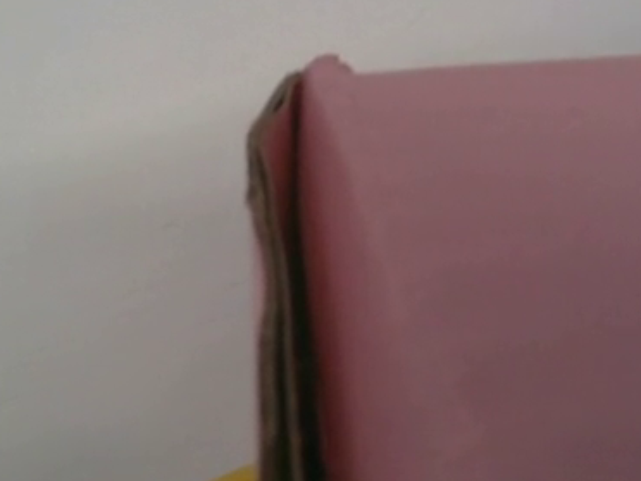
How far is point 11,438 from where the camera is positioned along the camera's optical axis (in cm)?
13.5

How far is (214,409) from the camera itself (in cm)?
14.0

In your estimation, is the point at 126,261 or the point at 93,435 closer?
the point at 93,435

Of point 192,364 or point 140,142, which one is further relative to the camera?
point 140,142

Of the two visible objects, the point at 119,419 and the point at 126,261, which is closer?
the point at 119,419

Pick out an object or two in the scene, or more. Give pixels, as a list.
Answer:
- card (581, 347)

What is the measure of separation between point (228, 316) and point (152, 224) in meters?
0.033

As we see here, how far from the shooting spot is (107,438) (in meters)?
0.136

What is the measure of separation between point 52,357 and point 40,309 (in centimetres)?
1.3

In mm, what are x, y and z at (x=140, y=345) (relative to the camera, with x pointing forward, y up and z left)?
(148, -23, 40)

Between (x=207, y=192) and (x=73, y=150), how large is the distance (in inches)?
1.56

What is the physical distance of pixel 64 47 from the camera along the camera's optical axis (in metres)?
0.202

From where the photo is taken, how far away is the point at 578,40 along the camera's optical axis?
0.677 ft

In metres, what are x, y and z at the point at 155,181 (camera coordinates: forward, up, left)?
(0.173, 0.015, 0.043)

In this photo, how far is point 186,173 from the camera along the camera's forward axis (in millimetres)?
175

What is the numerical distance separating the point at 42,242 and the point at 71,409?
4.5 cm

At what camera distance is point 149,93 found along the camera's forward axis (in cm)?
19.1

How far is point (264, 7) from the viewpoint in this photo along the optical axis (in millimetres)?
213
